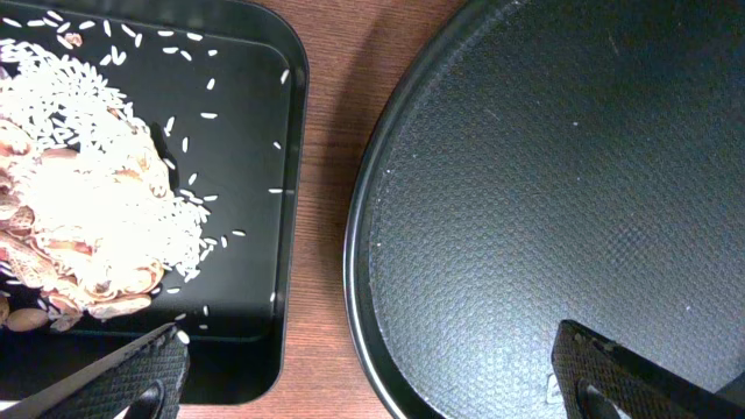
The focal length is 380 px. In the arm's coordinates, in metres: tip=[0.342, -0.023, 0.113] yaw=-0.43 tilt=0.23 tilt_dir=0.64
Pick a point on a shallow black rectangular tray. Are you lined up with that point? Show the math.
Shallow black rectangular tray: pixel (236, 158)
Where the gripper would land: (349, 225)
Offset right in the picture ≈ -0.057 m
Offset up in the picture ≈ 0.033 m
Picture right, in the arm's axes = (cos(yaw), sin(yaw)) = (cos(-0.43), sin(-0.43)) = (0.909, -0.417)
Picture up, in the arm's axes = (-sin(yaw), cos(yaw)) = (0.417, 0.909)
Move = offset right * picture right + offset up * picture up = -0.057 * (0.909, -0.417) + 0.033 * (0.417, 0.909) = (-0.038, 0.054) m
Target = tip + move = (0.342, -0.023) + (-0.038, 0.054) = (0.304, 0.031) m
Length of the move = sqrt((-0.038)^2 + 0.054^2) = 0.066 m
Lined up (within 0.02 m)? 0.066 >= 0.02, so no
